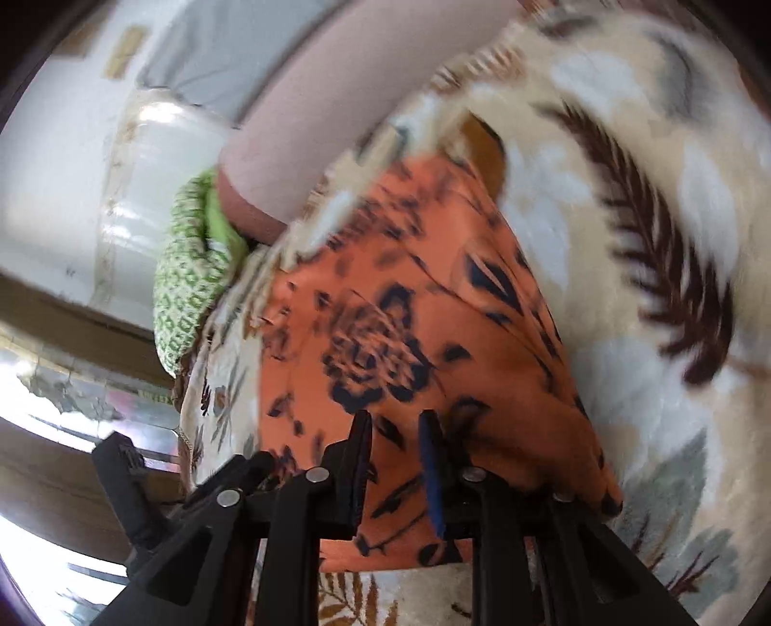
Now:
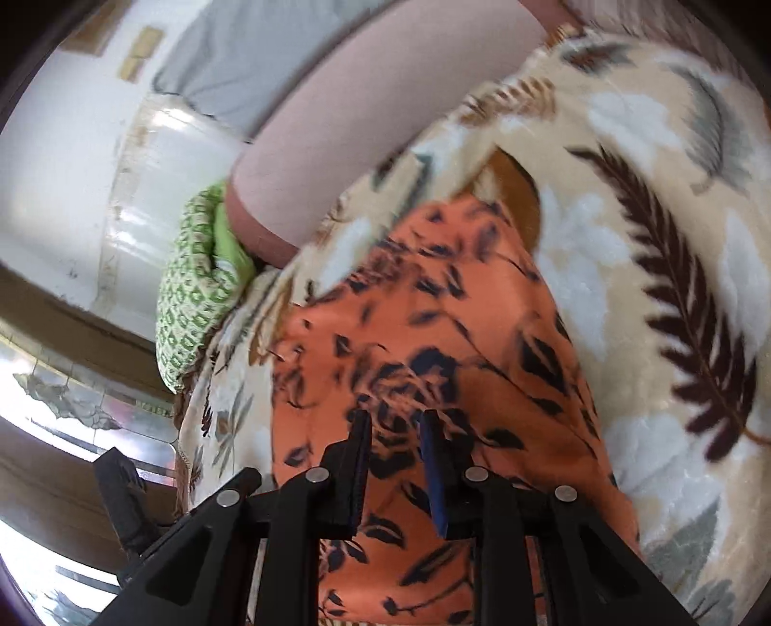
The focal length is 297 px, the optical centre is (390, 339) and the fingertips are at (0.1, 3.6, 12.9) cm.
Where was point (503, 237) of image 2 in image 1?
[461, 182]
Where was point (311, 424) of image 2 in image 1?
[291, 372]
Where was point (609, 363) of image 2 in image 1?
[572, 292]
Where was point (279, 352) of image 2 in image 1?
[267, 316]
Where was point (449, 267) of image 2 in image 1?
[412, 213]
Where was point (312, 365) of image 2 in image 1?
[296, 322]
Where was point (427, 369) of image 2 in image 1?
[390, 304]
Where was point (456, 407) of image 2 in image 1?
[416, 337]
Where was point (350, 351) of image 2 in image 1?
[329, 303]
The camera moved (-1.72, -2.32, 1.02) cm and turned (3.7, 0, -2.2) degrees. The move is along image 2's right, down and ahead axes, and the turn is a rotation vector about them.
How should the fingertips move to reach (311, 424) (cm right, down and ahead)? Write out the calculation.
Same point in image 1: (291, 372)
Lens distortion: too large to triangulate
Depth by eye ≈ 19.0 cm
Right of the camera ≈ -5.4 cm
Down from the camera ≈ 5.8 cm
From the fingertips = (right, down, depth) - fingertips = (-5.4, 5.8, 19.0) - (0.1, 3.6, 12.9) = (-5.5, 2.2, 6.1) cm
Between the fingers? no
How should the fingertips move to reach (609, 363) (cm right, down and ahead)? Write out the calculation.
Same point in image 1: (572, 292)
Lens distortion: too large to triangulate
Depth by eye ≈ 12.0 cm
Right of the camera ≈ 11.1 cm
Down from the camera ≈ 1.2 cm
From the fingertips = (right, down, depth) - fingertips = (11.1, 1.2, 12.0) - (0.1, 3.6, 12.9) = (11.0, -2.4, -0.9) cm
Between the fingers? no
